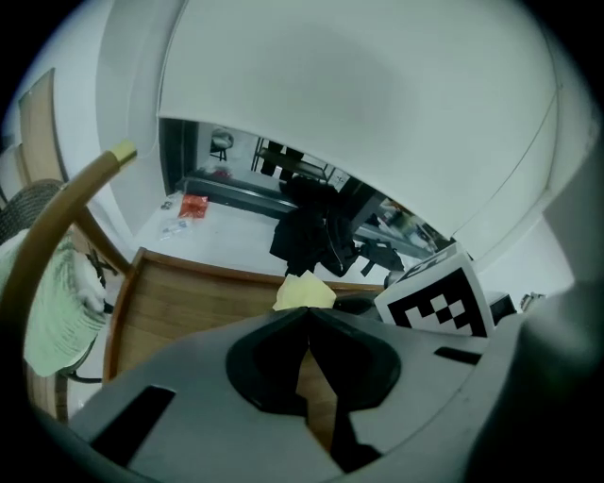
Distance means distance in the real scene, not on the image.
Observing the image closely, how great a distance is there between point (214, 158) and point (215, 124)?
679mm

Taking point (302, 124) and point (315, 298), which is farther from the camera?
point (302, 124)

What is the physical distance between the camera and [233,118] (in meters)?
0.301

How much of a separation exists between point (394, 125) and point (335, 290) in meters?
0.507

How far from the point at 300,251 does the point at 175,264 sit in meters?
0.448

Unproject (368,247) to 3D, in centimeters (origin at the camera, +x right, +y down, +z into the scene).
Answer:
(38.4, 4.8, 82.8)

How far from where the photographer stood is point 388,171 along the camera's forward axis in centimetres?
44.8

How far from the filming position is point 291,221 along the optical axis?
1.985ft

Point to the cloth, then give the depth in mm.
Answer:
(304, 292), 186 mm

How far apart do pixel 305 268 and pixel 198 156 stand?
0.830m

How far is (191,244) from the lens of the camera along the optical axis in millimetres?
433

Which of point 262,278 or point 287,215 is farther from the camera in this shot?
point 287,215

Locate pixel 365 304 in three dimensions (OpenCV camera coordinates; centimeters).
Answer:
(7.1, 7.6, 15.3)

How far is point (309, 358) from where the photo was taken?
6.23 inches

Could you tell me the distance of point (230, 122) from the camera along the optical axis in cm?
30.7

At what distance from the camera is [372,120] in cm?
32.6

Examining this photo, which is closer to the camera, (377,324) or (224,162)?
(377,324)

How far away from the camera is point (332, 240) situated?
0.638 metres
